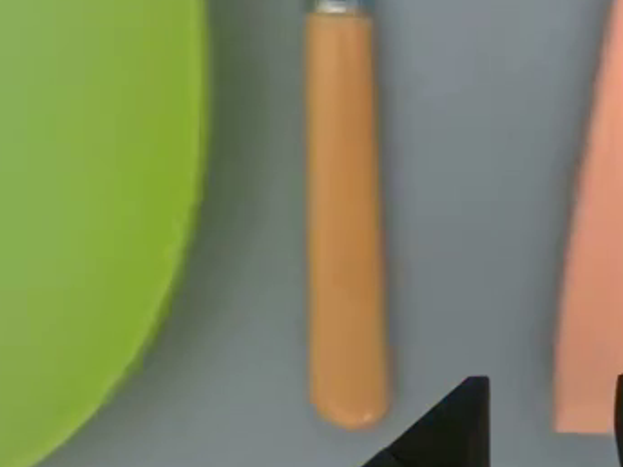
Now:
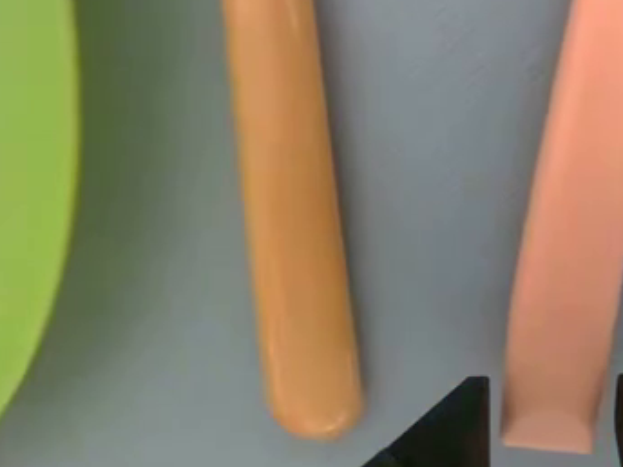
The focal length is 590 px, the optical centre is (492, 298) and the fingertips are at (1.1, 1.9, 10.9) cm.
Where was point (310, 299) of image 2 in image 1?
[354, 313]
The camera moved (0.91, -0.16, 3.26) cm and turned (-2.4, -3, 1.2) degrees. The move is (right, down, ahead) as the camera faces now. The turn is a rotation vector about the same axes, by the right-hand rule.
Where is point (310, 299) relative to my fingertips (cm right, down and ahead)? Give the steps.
Match in image 1: (354, 313)
Lens distortion: small
With the camera's turn undone = (354, 313) rotated by (2.4, 3, -1.2) degrees = (386, 291)
Disparity in x = 386 - 310 = 76 px
Pixels from centre = 386 - 492 = -106 px
Depth = (focal length * move right - pixels from centre * move ahead) / disparity = (590 * 0.91 - (-106) * 3.26) / 76 = (536.9 - (-345.56)) / 76 = 882.46 / 76 = 11.6 cm
Right of the camera = (x - centre x) * depth / focal length = (310 - 492) * 11.6 / 590 = -3.6 cm
Down from the camera = (y - centre y) * depth / focal length = (299 - 298) * 11.6 / 590 = 0.0 cm
From the fingertips = (right, down, depth) - fingertips = (-3.6, 0.0, 11.6) - (1.1, 1.9, 10.9) = (-4.7, -1.9, 0.7) cm
Would closing now pinch that exact spot? maybe
